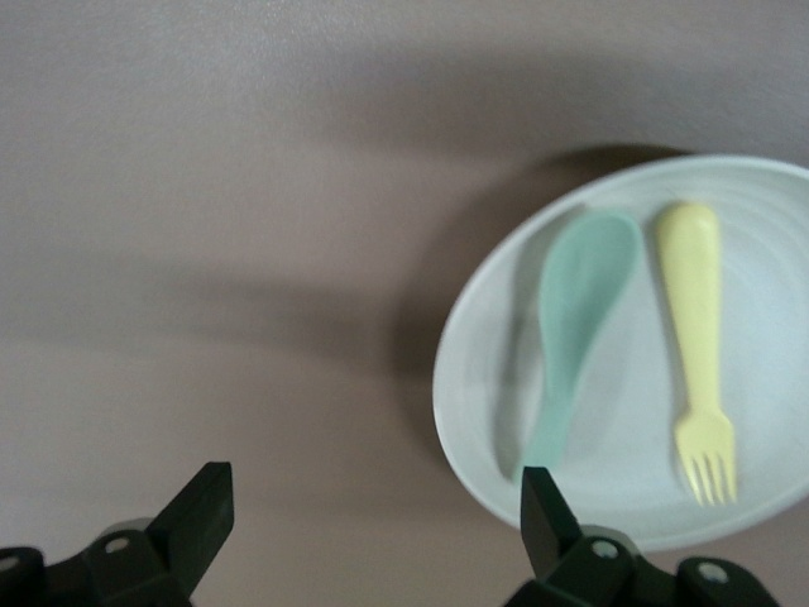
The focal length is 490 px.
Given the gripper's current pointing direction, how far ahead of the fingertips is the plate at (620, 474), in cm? 10.0cm
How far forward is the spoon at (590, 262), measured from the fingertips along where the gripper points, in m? 0.050m
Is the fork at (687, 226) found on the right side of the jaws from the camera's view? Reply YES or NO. YES
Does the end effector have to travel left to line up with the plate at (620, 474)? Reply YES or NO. NO
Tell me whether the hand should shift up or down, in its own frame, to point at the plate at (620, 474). Down
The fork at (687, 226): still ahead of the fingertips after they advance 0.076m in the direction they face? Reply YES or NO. NO
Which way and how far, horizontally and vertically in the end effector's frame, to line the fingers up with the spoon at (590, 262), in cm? Right 8.8cm, then up 7.8cm
